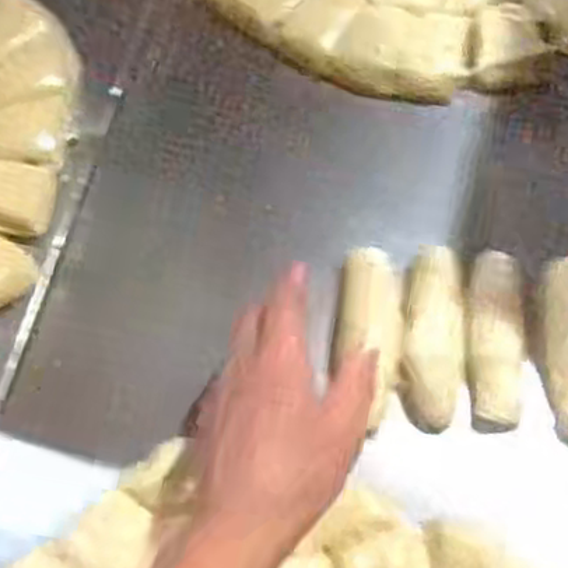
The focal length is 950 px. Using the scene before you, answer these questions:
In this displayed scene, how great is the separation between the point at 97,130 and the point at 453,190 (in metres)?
0.247

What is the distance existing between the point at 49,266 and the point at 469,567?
32.4 cm

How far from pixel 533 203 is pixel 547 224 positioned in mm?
17

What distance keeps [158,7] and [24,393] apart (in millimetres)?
284

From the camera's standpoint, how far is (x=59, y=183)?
65.2 cm

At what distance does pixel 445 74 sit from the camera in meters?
0.622

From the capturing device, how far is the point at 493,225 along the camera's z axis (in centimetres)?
58.4

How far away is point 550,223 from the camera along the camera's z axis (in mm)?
578

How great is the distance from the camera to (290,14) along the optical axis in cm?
64.8

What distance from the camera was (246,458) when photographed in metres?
0.414

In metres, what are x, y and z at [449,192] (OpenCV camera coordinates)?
(0.107, -0.059, 0.605)

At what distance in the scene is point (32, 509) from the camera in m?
0.605

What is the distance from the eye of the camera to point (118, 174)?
0.658 metres

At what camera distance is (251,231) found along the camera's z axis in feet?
2.124

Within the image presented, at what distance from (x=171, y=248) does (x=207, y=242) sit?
0.95 inches

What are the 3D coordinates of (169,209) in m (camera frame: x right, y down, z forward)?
(-0.075, -0.051, 0.652)

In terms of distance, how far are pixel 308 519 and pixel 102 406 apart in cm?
25.9

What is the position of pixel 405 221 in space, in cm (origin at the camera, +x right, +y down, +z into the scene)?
(7.8, -4.0, 61.1)
